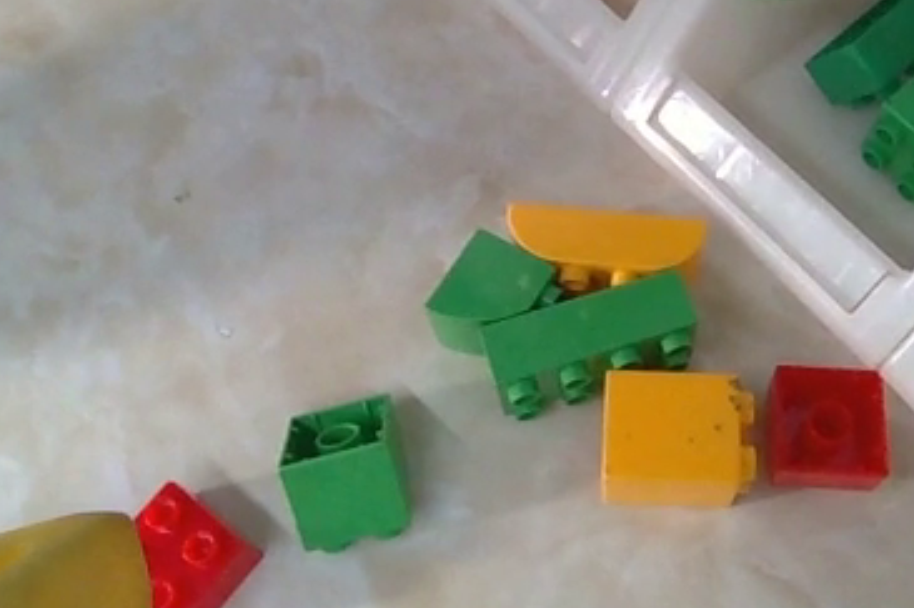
Question: If the green brick located at column 344, row 481 were in the middle of the frame, which direction, right or left, would the camera turn to put the red lego located at column 199, row 556 there instead?
Answer: Left.

Question: Someone meant to say 'the right one' of the yellow brick located at column 672, row 424 and the green brick located at column 344, row 481, as the camera sees them, but said 'the left one' by mistake. Which did they intend, the yellow brick located at column 672, row 424 or the green brick located at column 344, row 481?
Answer: The yellow brick.

Question: Scanning the image left to right, which of the yellow brick located at column 672, row 424 or the red lego located at column 199, row 556 would the arm reach last?
Answer: The yellow brick.

